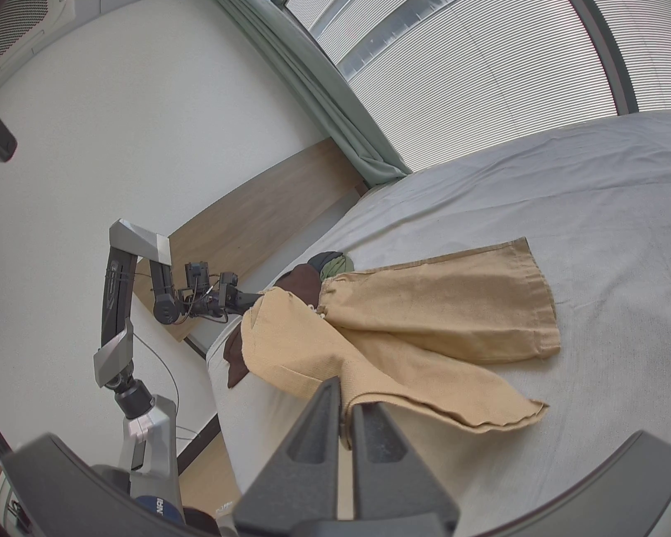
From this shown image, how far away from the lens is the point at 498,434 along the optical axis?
0.123m

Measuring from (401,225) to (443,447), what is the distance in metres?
0.619

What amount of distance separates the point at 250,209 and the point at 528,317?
1150mm

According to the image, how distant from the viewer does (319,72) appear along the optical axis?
1010mm

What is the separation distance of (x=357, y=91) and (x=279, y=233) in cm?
99.5

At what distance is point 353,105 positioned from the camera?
1086mm

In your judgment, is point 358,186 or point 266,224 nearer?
point 266,224

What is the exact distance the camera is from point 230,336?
634mm

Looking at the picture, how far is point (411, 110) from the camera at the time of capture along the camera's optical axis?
0.998 meters

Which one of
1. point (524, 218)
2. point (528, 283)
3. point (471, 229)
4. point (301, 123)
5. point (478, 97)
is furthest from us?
point (301, 123)

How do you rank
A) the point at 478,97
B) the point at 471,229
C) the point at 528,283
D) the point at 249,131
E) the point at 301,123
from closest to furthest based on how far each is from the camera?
1. the point at 528,283
2. the point at 471,229
3. the point at 478,97
4. the point at 249,131
5. the point at 301,123

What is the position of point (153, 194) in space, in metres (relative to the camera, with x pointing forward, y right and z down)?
(0.815, -0.877, -0.351)

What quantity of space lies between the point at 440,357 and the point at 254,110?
152.3cm

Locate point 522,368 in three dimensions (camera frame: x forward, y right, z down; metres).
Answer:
(0.166, 0.197, 0.107)

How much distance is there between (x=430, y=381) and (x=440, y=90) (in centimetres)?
129.8

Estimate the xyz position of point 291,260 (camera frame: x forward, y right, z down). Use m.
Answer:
(1.181, -0.243, -0.042)

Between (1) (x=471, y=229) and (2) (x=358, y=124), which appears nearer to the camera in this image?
(1) (x=471, y=229)

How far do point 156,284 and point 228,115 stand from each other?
1.124 meters

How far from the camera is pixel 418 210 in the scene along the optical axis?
2.246 feet

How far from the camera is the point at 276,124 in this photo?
46.44 inches

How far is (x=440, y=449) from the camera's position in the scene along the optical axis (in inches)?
5.87

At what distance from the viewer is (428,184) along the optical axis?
867 millimetres

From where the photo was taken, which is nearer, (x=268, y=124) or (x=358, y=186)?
(x=268, y=124)
